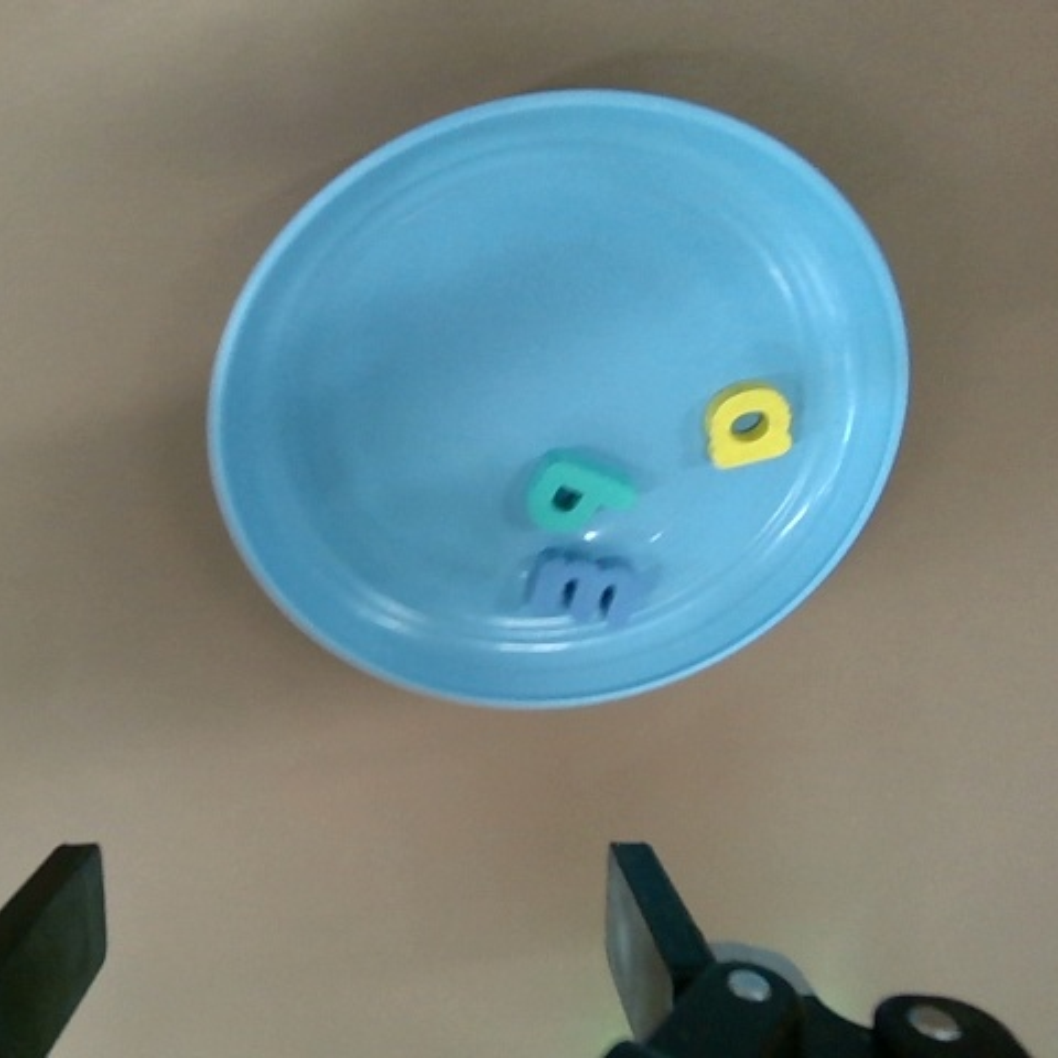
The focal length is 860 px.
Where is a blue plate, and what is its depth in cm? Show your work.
Pixel: (541, 281)
Edges: (212, 398), (904, 398)
Size in the image = 904 - 212 = 692 px
Actual size ≈ 19.3 cm
Depth = focal length * actual size / size in the image = 860 * 19.3 / 692 = 24.0 cm
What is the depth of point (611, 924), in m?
0.146
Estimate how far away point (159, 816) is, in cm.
37.8
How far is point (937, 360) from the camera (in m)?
0.257
